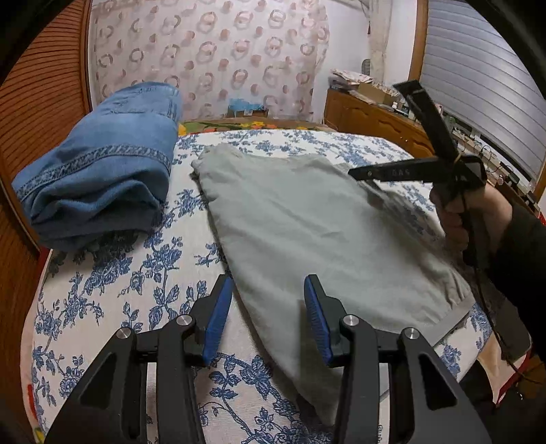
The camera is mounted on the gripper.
What's the range from the camera to the grey pants at (307, 232)? Give it in centimetres. Format: JSON -> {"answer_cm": 17.5}
What's the range from the camera to pixel (367, 276)? Give it in centimetres. Format: JSON -> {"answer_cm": 15.2}
What's the range from the camera to pixel (350, 208)? Give it in centimetres. Format: JSON -> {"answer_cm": 20.9}
What's the range from the camera to pixel (124, 206)? Give it in centimetres. Format: JSON -> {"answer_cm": 14.4}
What's the range from the camera to pixel (223, 281)? Give it in centimetres. Format: JSON -> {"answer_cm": 11.4}
What's the range from the camera to pixel (259, 134)? Give it in centimetres. Format: JSON -> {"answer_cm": 35.7}
